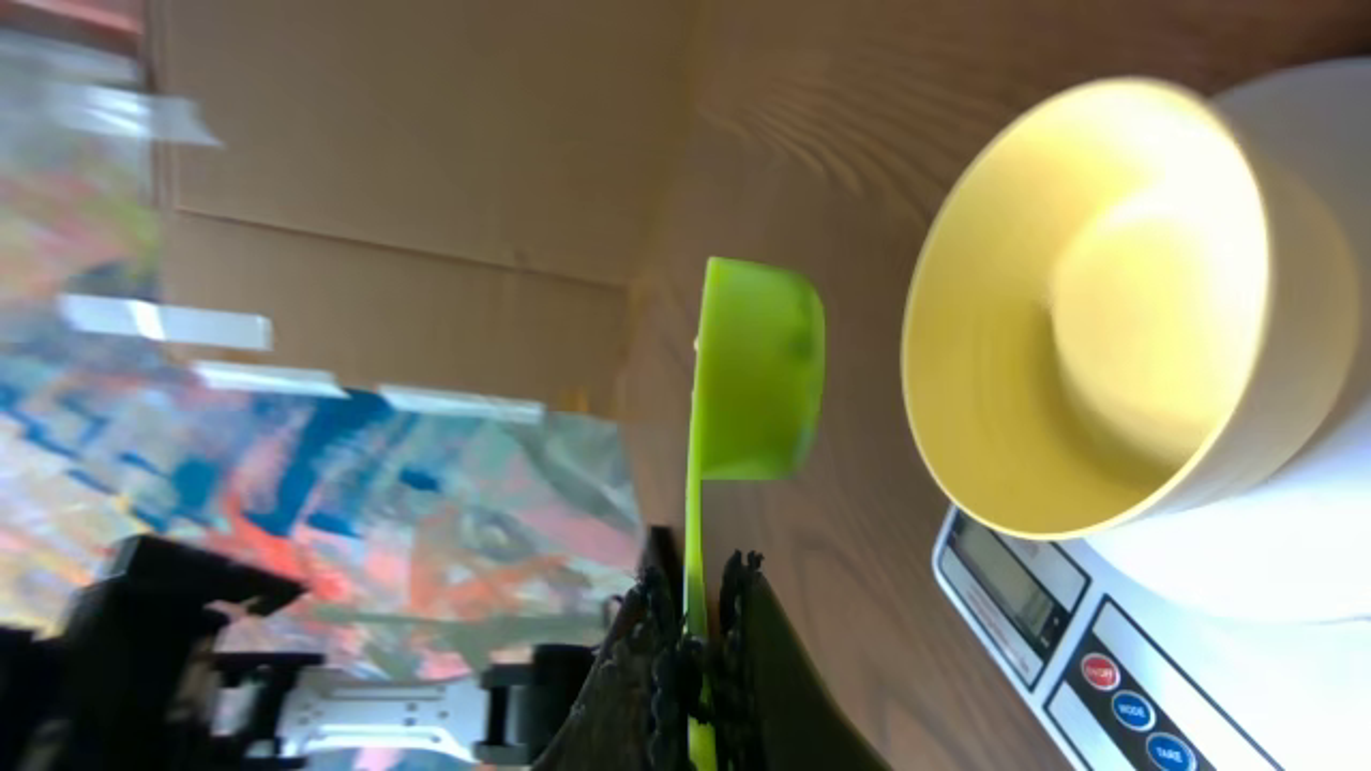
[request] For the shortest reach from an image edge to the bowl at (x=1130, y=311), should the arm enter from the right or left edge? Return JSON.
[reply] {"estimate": "right"}
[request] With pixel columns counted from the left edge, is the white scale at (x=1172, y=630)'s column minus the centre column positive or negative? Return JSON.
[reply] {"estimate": "positive"}
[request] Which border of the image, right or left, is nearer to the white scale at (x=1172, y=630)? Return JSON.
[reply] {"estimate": "right"}
